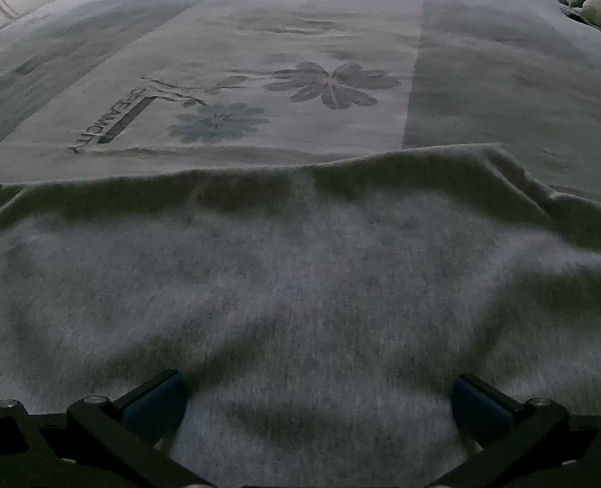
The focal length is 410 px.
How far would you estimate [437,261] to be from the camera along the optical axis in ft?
0.591

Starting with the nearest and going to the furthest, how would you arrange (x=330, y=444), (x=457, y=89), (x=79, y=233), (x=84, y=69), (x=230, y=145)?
(x=330, y=444)
(x=79, y=233)
(x=230, y=145)
(x=457, y=89)
(x=84, y=69)

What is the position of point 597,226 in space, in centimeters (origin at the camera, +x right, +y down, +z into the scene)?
(16.2, -1.4, 18.3)

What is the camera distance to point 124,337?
0.518ft

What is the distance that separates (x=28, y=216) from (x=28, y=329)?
0.294 feet

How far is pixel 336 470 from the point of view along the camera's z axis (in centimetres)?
12.0

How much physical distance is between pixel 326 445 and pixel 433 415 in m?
0.039

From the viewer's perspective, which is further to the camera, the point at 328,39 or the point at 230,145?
the point at 328,39

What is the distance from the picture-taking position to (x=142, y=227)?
0.672 feet

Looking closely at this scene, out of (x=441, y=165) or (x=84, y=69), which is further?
(x=84, y=69)

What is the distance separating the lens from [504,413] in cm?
9.2

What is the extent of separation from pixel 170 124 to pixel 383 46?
9.59 inches

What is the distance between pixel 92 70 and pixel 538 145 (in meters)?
0.451

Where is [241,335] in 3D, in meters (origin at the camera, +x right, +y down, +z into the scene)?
(-0.024, 0.036, 0.157)

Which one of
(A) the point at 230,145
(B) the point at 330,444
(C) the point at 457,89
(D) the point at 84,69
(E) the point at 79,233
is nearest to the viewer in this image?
(B) the point at 330,444

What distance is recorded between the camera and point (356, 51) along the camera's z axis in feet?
1.267

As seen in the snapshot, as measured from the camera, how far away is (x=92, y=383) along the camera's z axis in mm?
142

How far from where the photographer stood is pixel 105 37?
1.607 ft

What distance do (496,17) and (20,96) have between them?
0.688 meters

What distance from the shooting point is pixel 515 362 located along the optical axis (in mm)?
141

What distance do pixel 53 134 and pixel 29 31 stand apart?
0.675 metres

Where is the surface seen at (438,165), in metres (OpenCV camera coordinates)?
(0.076, -0.045, 0.218)

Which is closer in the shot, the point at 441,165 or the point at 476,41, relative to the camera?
the point at 441,165
